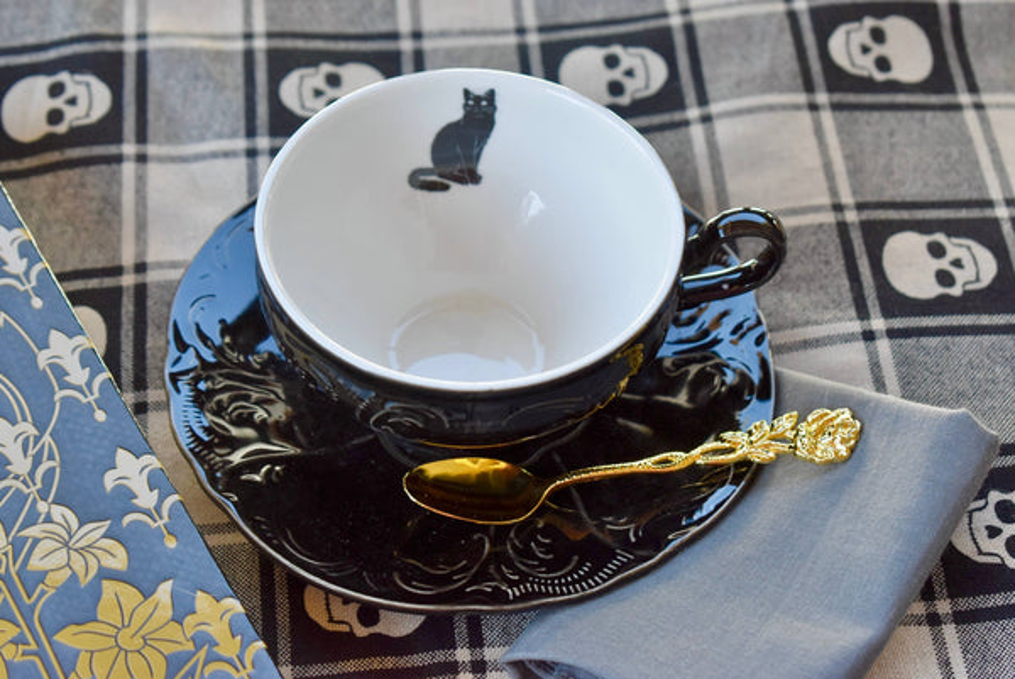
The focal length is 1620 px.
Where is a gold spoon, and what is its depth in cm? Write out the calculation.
Pixel: (528, 490)
Opposite edges: (410, 496), (860, 425)
Apparent size = sqrt((860 - 410)^2 + (496 - 425)^2) = 456 px
True size: about 11.1 cm
Distance = focal length * true size / apparent size = 1620 * 11.1 / 456 = 39.4 cm
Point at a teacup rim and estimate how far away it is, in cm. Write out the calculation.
Pixel: (474, 386)
Opposite edges: (254, 241), (680, 258)
Apparent size = sqrt((680 - 254)^2 + (258 - 241)^2) = 426 px
True size: about 9.7 cm
Distance = focal length * true size / apparent size = 1620 * 9.7 / 426 = 36.9 cm
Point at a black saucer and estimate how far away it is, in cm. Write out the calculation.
Pixel: (359, 478)
Opposite edges: (176, 432), (745, 483)
Apparent size = sqrt((745 - 176)^2 + (483 - 432)^2) = 571 px
True size: about 14.0 cm
Distance = focal length * true size / apparent size = 1620 * 14.0 / 571 = 39.7 cm
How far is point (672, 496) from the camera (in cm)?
39.7
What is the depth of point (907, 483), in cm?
39.3
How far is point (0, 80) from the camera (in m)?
0.494
